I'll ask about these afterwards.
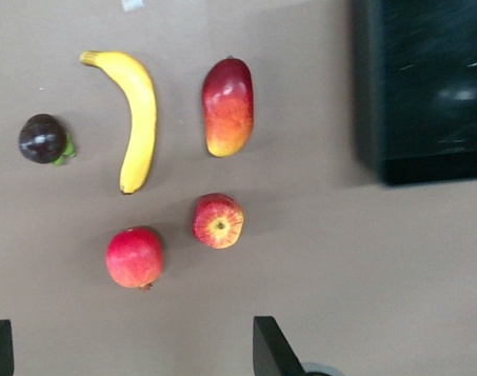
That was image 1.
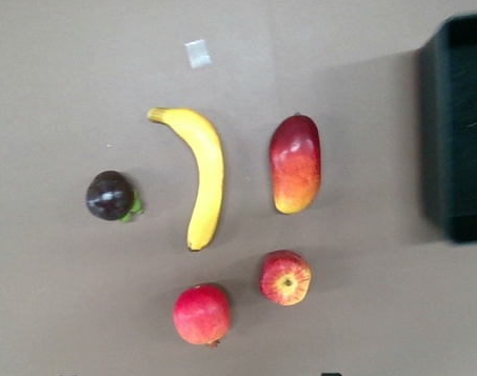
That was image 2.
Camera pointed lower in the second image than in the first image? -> no
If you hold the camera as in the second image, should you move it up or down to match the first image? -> down
